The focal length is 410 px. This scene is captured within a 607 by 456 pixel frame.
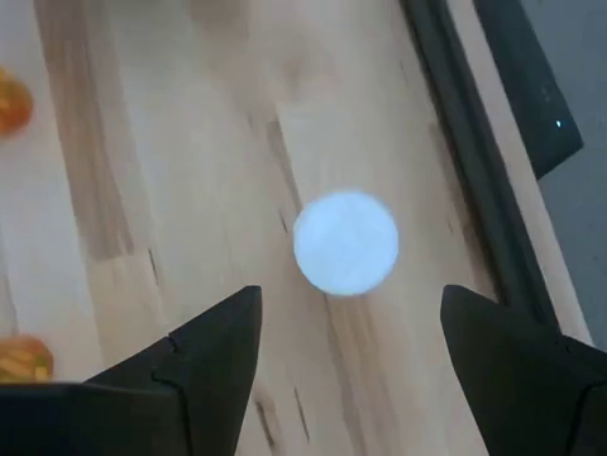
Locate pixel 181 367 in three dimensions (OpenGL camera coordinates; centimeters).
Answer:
(-1.9, -2.1, -6.3)

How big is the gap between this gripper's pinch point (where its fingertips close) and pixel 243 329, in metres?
0.035

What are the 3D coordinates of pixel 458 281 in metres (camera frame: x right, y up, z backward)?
(0.090, -0.031, -0.236)

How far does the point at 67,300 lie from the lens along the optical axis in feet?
0.780

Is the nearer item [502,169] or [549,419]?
[549,419]

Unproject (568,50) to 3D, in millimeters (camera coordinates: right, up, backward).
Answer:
(770, 517, -1163)

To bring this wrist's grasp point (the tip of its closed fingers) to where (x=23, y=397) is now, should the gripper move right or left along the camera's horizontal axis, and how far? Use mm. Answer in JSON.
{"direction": "left", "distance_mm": 38}

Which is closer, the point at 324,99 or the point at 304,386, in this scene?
the point at 304,386

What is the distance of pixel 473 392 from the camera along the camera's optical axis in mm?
87

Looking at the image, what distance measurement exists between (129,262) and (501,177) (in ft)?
0.717

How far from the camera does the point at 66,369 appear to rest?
0.232 m

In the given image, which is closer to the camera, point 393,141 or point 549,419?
point 549,419

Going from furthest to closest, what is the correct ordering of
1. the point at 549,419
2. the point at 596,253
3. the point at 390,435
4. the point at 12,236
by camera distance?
the point at 596,253 > the point at 12,236 > the point at 390,435 > the point at 549,419

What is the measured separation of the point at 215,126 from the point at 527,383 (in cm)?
22.5

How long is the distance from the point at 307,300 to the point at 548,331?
16.8 cm

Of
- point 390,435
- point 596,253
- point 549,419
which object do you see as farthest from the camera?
point 596,253

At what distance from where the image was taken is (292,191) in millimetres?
246

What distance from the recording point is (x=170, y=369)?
6.3cm

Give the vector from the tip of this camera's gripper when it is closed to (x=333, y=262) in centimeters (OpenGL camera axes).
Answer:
(-0.1, 0.4, -6.5)

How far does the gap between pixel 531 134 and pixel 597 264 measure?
0.647 m

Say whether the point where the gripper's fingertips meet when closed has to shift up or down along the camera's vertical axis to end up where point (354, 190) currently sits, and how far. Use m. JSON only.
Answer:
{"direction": "up", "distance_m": 0.042}

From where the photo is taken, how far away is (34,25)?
265mm

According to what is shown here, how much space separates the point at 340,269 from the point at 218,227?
0.098 m

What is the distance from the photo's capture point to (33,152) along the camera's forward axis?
0.252 metres

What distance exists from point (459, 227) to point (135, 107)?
0.210m

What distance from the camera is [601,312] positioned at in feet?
3.408

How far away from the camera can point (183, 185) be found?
0.248 m
